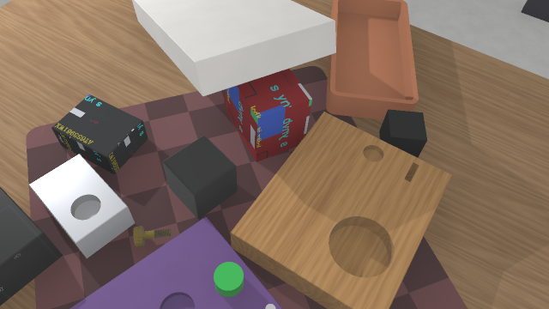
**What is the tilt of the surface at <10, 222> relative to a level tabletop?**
0°

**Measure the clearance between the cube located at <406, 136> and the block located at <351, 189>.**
0.5 cm

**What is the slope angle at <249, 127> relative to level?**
90°

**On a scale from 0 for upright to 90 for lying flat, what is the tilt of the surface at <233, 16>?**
70°

